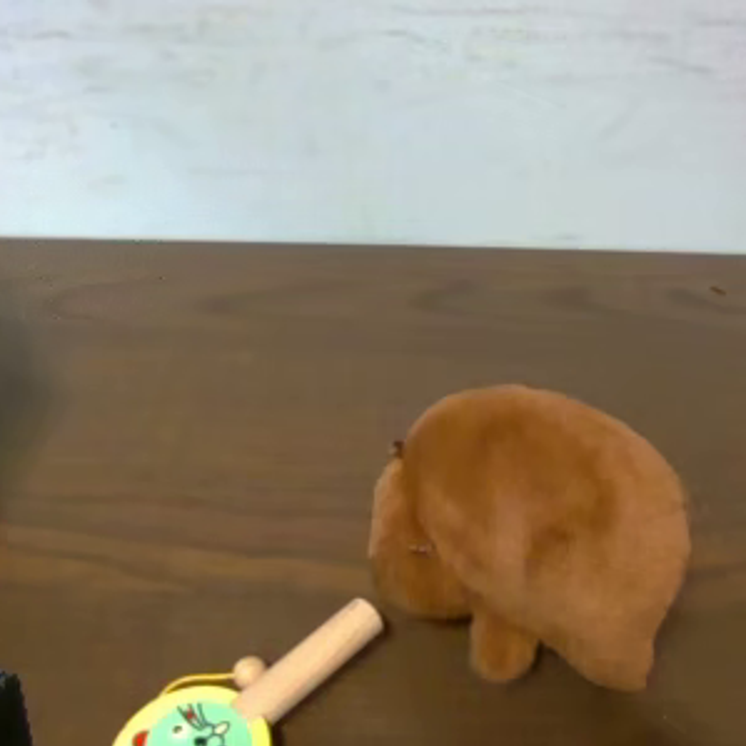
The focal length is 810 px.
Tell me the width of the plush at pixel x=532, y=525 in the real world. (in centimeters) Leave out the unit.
10
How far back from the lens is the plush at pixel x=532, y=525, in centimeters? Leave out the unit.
25
